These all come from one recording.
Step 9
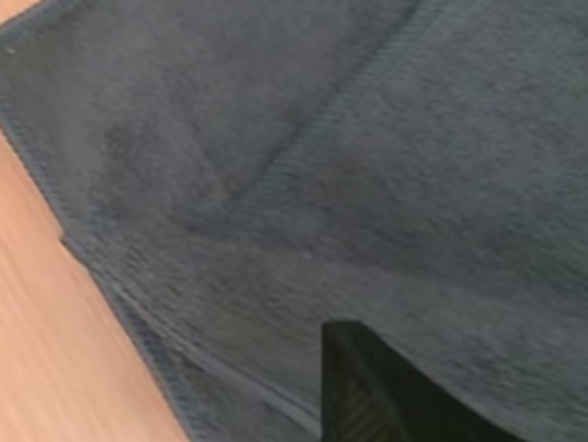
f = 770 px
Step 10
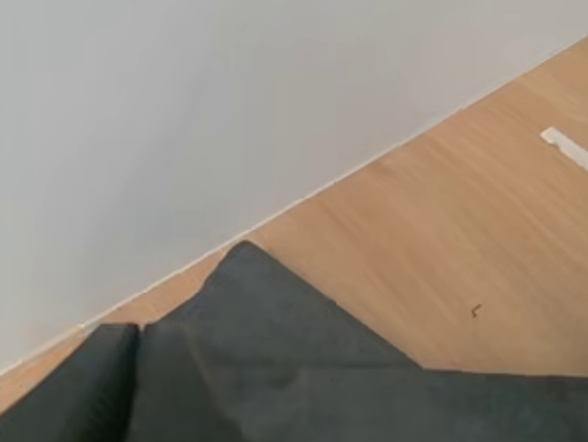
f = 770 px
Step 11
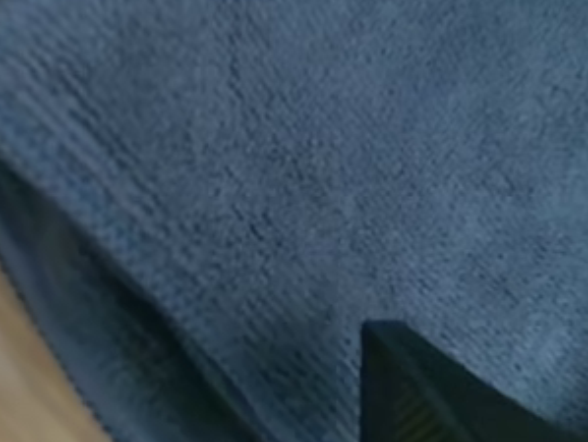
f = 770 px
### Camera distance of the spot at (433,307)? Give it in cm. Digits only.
15.4

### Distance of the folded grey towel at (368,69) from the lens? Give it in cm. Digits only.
15.1

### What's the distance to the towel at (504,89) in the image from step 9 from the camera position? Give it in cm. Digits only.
19.9

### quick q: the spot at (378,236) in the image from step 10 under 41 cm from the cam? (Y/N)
N

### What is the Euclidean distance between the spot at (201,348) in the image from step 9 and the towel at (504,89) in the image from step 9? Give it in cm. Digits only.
10.2

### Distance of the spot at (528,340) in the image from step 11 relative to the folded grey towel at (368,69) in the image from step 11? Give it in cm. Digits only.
6.6

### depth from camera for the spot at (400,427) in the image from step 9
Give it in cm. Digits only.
7.9

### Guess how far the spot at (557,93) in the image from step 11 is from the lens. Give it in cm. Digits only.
18.2

